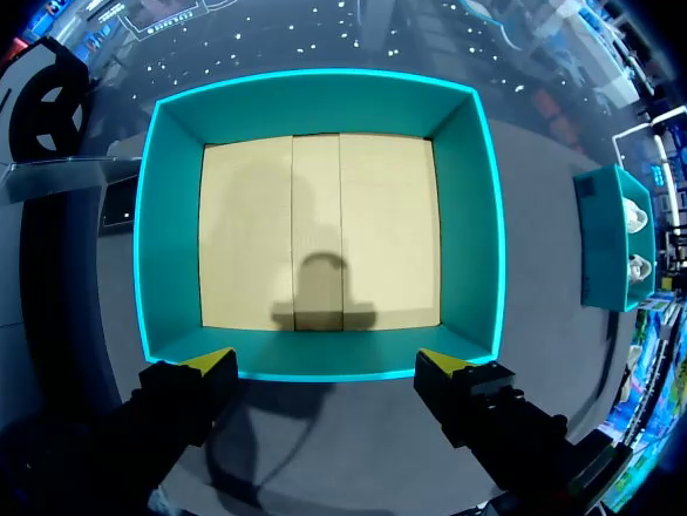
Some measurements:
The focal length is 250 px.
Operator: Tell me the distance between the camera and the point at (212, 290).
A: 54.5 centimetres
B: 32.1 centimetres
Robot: B
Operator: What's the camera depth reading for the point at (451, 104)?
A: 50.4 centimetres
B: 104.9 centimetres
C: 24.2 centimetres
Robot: C
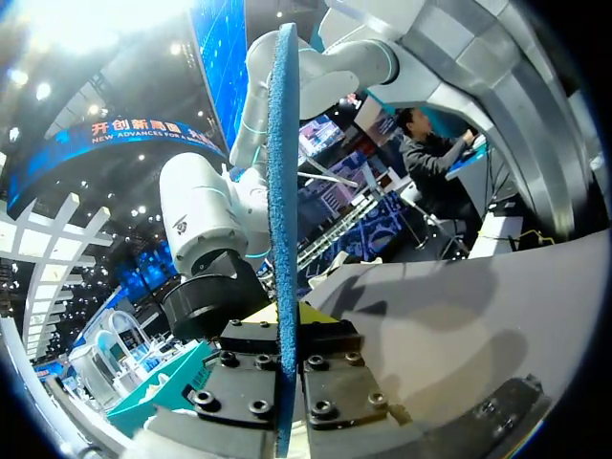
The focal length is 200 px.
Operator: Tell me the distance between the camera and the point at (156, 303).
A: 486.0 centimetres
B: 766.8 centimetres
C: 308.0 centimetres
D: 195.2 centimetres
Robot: A
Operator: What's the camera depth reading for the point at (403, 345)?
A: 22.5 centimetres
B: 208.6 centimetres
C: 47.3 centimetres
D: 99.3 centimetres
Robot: A
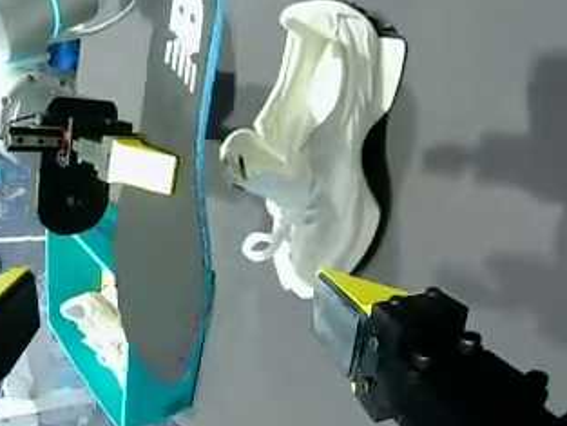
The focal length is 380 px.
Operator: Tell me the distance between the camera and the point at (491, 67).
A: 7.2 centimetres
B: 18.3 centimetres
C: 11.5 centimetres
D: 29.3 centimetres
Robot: D
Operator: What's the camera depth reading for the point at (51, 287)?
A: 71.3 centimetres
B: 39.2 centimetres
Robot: A
